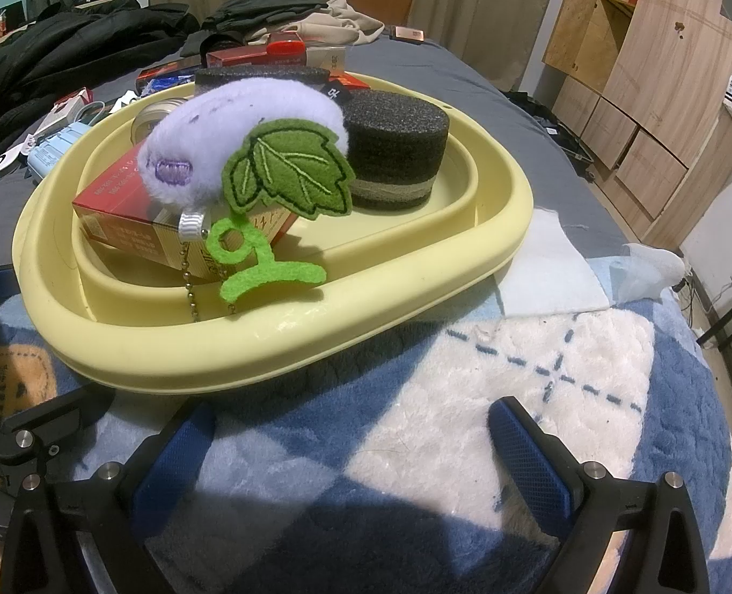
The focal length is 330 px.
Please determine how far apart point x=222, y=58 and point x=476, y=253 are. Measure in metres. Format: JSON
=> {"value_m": 0.194}
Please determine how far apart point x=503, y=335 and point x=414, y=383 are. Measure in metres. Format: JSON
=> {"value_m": 0.044}
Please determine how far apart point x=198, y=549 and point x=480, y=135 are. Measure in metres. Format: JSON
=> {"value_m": 0.227}
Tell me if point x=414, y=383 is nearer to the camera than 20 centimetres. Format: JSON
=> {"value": true}
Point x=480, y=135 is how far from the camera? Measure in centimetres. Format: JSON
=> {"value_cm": 16.7}
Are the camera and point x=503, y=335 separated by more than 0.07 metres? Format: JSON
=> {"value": true}
